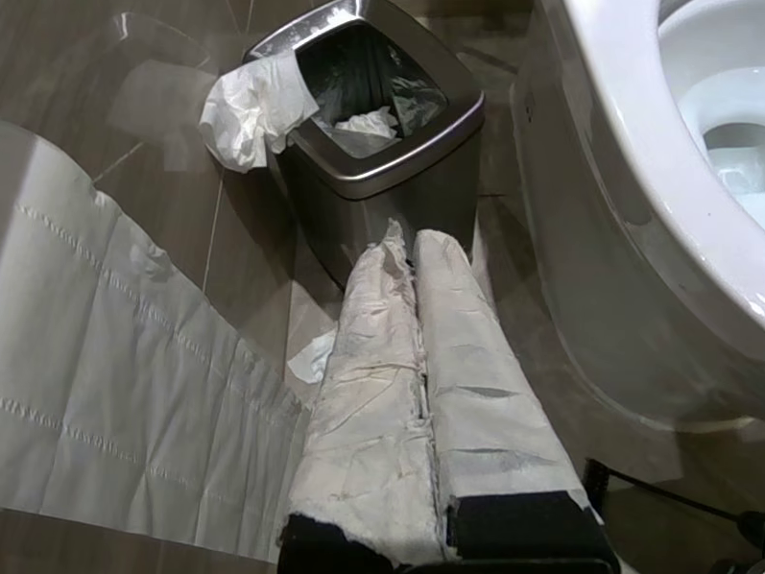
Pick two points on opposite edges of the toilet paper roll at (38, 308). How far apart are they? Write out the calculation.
True span ≈ 10.2 cm
Edge pixels: (8, 508), (62, 152)
Span in pixels = √((62 − 8)² + (508 − 152)²) = 360 px
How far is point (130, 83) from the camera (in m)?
0.430
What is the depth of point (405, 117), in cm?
70.6
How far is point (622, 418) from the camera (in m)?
0.709
